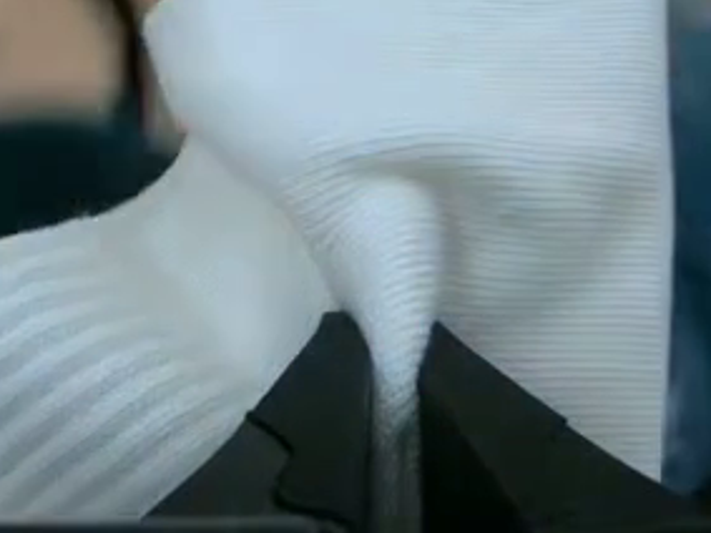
### For this image, is the camera closer to point (x=177, y=194) or not, when compared with point (x=327, y=481)?
no

### Give the depth of the ribbed white cloth at pixel (x=325, y=230) relative to the camera. (in meters)
0.112 m

### So how far away from us is point (x=11, y=471) in this picture in meters?
0.112 m

### Would you say point (x=358, y=152) lies more than 0.27 m from where the camera is?
no

### How much distance separates the camera from point (x=96, y=267) in meters?
0.125 m

### I want to know how far the ribbed white cloth at pixel (x=325, y=230) is from point (x=247, y=91). (in meters)
0.025 m

### Give me the depth of point (x=247, y=91). (in meters)
0.120 m

### Find the distance between point (x=11, y=471) and point (x=358, y=152). (in meters)
0.066 m

